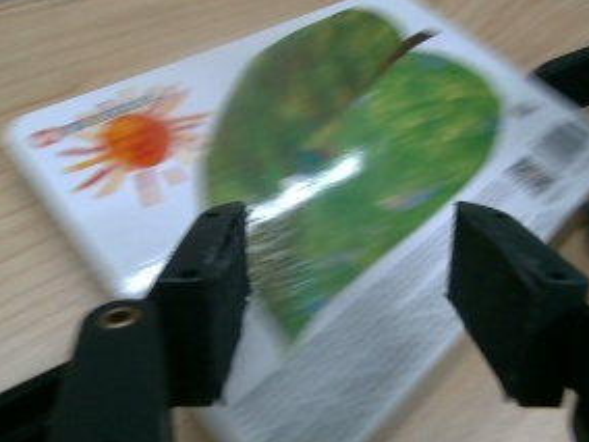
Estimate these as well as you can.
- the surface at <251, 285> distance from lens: 0.11 metres
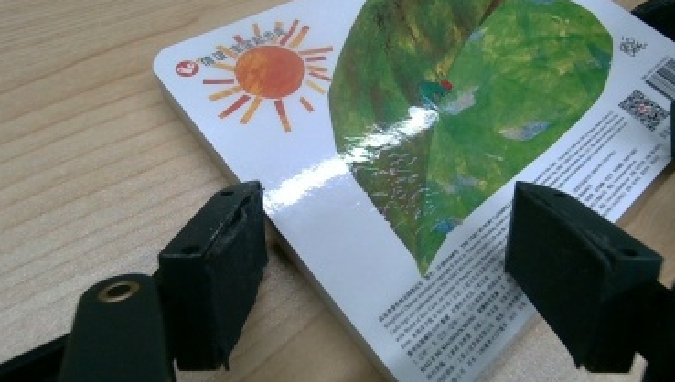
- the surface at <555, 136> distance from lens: 0.13 metres
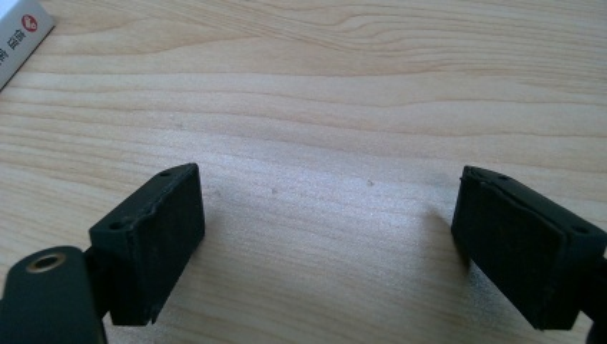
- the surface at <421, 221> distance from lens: 0.10 metres
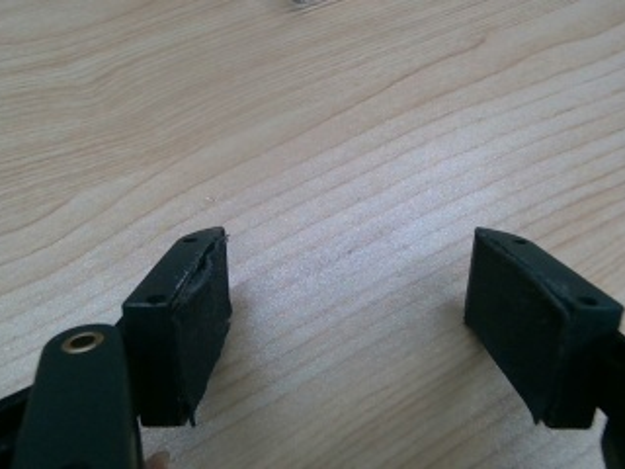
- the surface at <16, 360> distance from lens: 0.10 metres
